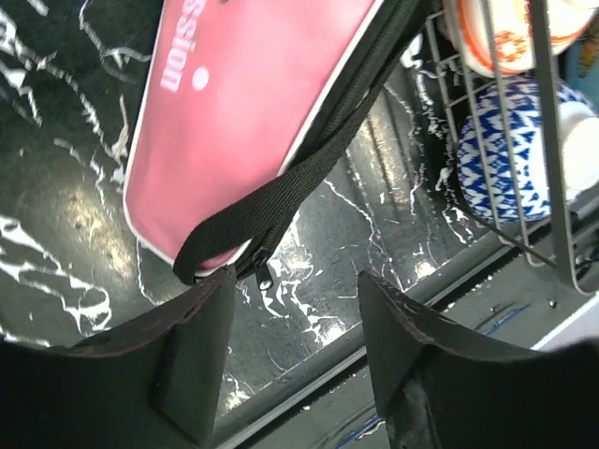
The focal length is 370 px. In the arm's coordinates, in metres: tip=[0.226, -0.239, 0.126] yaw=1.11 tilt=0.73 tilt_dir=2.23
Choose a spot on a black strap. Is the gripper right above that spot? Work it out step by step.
Black strap: at (246, 219)
Where the gripper would land: (264, 245)
Offset right in the picture ≈ -0.012 m
Offset up in the picture ≈ 0.017 m
Picture right, in the arm's axes = (cos(yaw), sin(yaw)) = (cos(1.11), sin(1.11)) = (0.445, 0.896)
Picture up, in the arm's axes = (-sin(yaw), cos(yaw)) = (-0.896, 0.445)
Move = offset right · picture right + offset up · picture up = -0.012 · (0.445, 0.896) + 0.017 · (-0.896, 0.445) = (-0.021, -0.003) m
Goal = tip + move = (0.226, -0.239) + (-0.021, -0.003) = (0.205, -0.242) m
Distance to move = √((-0.021)² + (-0.003)²) = 0.021 m
Lined up (within 0.02 m)? 0.021 ≥ 0.02, so no
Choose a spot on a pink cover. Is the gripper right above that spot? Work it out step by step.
Pink cover: at (244, 70)
Where the gripper would land: (264, 245)
Offset right in the picture ≈ -0.012 m
Offset up in the picture ≈ 0.083 m
Picture right, in the arm's axes = (cos(yaw), sin(yaw)) = (cos(1.11), sin(1.11)) = (0.445, 0.896)
Picture up, in the arm's axes = (-sin(yaw), cos(yaw)) = (-0.896, 0.445)
Move = offset right · picture right + offset up · picture up = -0.012 · (0.445, 0.896) + 0.083 · (-0.896, 0.445) = (-0.080, 0.026) m
Goal = tip + move = (0.226, -0.239) + (-0.080, 0.026) = (0.146, -0.213) m
Distance to move = √((-0.080)² + 0.026²) = 0.084 m
Lined up (within 0.02 m)? 0.084 ≥ 0.02, so no
